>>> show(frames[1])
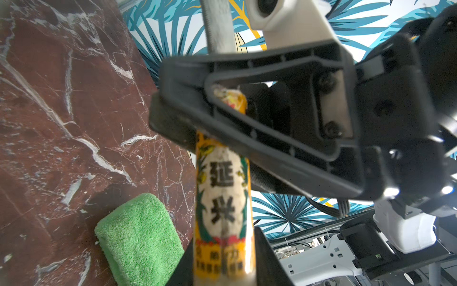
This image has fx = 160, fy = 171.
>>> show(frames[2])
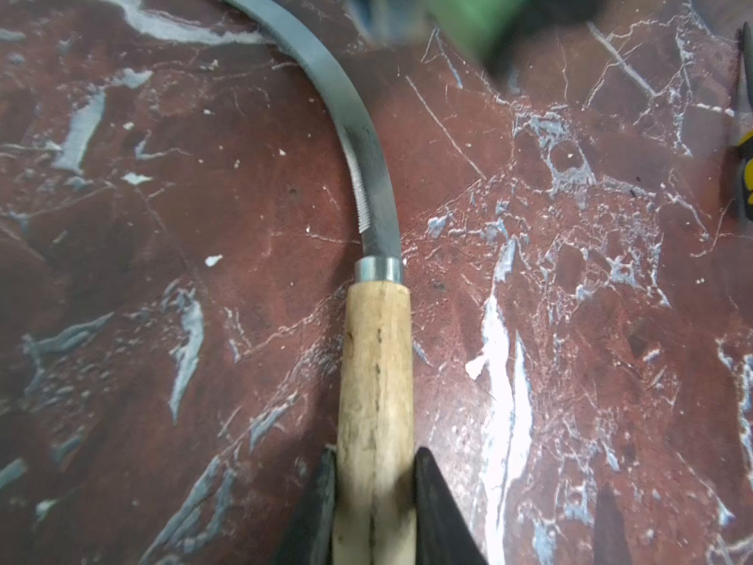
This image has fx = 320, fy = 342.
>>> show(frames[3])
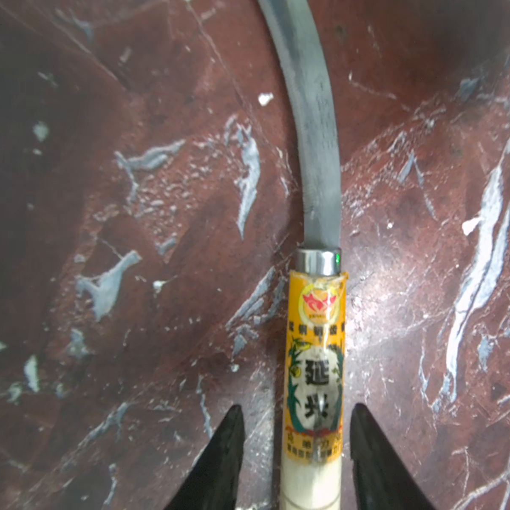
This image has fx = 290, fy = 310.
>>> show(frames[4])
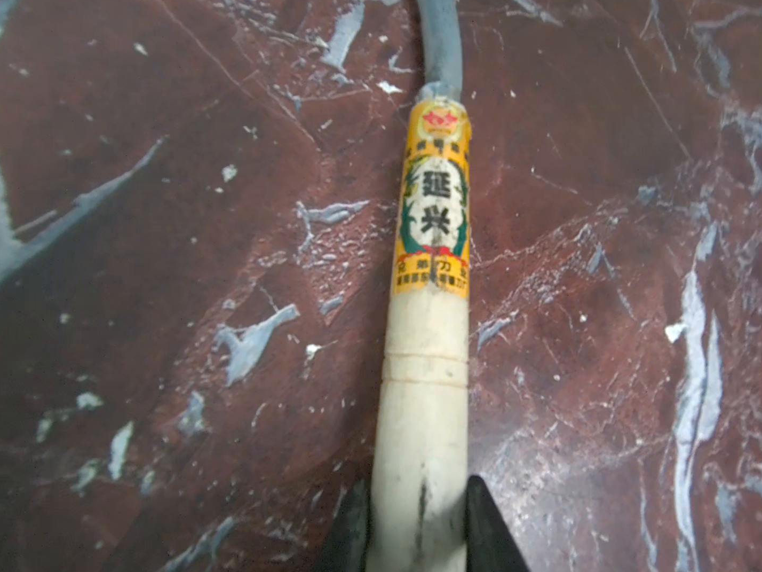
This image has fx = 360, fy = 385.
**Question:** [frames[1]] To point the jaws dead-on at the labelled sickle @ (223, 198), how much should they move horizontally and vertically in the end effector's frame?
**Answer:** left by 2 millimetres; up by 47 millimetres

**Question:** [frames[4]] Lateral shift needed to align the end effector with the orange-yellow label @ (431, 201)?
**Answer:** right by 5 millimetres

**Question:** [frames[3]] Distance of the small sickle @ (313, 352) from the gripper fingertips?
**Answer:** 20 millimetres

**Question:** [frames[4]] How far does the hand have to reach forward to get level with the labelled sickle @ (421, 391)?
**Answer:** 6 millimetres

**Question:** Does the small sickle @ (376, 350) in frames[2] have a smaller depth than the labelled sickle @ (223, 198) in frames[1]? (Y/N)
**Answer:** N

